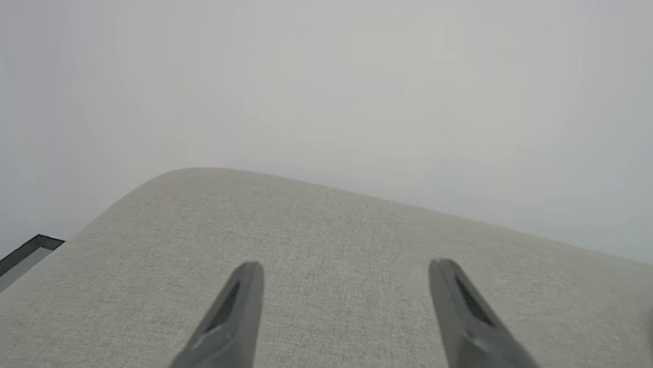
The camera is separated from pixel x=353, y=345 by 27.3 centimetres.
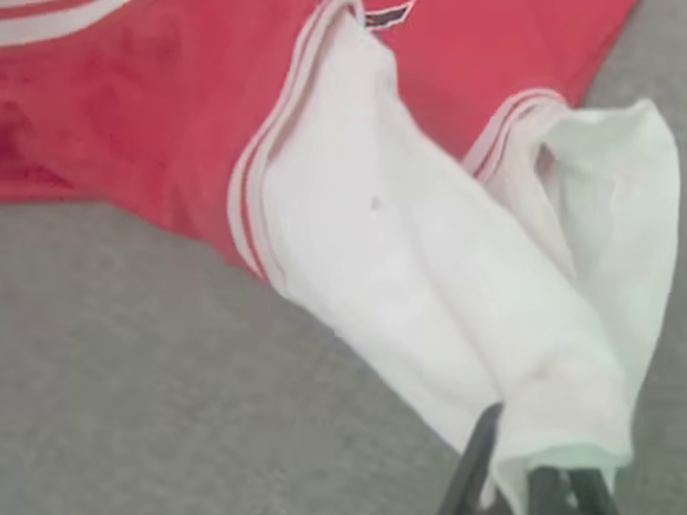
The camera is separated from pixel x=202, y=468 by 19.8 centimetres.
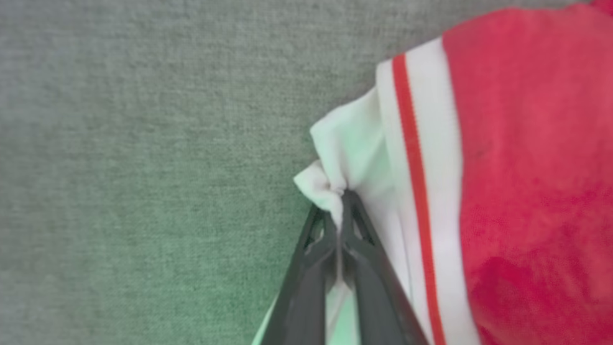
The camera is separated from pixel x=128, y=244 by 11.0 centimetres.
